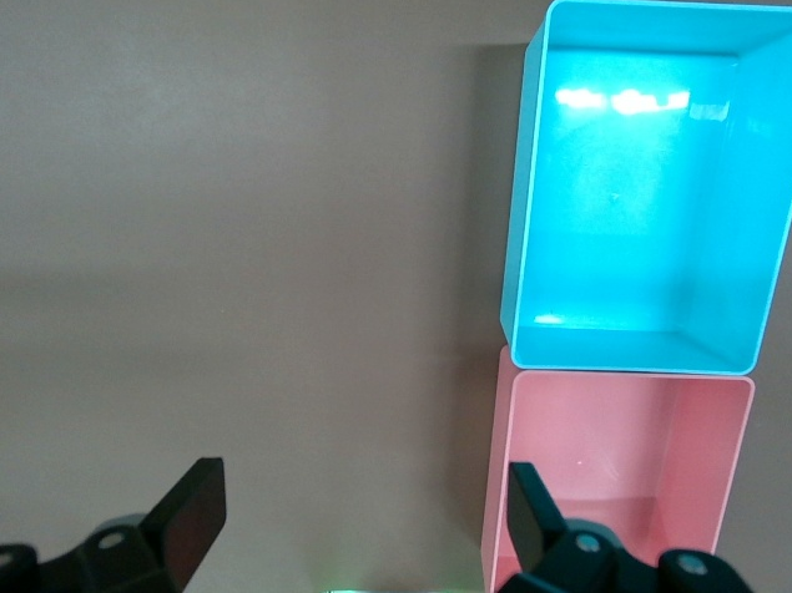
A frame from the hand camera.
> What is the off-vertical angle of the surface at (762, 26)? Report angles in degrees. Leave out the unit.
4
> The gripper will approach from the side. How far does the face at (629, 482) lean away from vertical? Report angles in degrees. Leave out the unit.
90
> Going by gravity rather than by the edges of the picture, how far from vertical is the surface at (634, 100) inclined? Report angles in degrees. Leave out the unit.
89
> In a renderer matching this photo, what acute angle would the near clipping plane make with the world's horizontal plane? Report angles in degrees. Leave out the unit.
15
